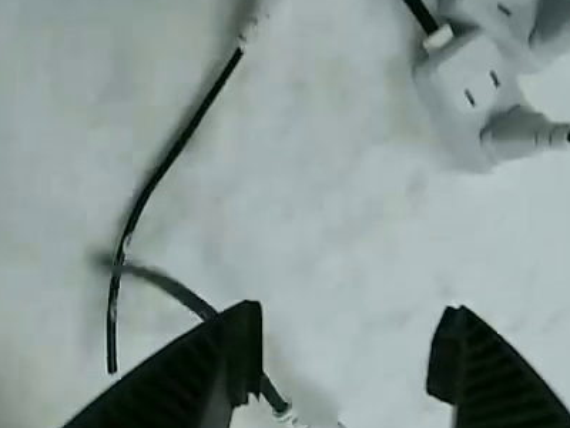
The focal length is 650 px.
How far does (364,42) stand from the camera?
0.25 m

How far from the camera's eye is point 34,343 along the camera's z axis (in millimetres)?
240

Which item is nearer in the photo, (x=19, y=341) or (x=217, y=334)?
(x=217, y=334)

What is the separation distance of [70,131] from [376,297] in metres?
0.14

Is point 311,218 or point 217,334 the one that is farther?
point 311,218

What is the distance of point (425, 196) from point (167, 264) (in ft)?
0.35

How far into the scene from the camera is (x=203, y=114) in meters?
0.24

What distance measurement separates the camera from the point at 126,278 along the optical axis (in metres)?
0.24

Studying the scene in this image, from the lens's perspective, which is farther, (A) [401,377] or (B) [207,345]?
(A) [401,377]

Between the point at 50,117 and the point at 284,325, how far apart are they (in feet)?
0.39

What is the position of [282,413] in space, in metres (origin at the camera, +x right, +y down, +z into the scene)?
(-0.001, 0.081, 0.261)

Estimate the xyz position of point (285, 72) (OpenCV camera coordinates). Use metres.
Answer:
(0.000, -0.053, 0.245)

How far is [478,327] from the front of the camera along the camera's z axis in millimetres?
123

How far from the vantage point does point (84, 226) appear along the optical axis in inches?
9.36

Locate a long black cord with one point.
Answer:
(174, 154)

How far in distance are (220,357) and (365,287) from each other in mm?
155

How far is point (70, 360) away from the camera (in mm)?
243

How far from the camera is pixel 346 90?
251 millimetres
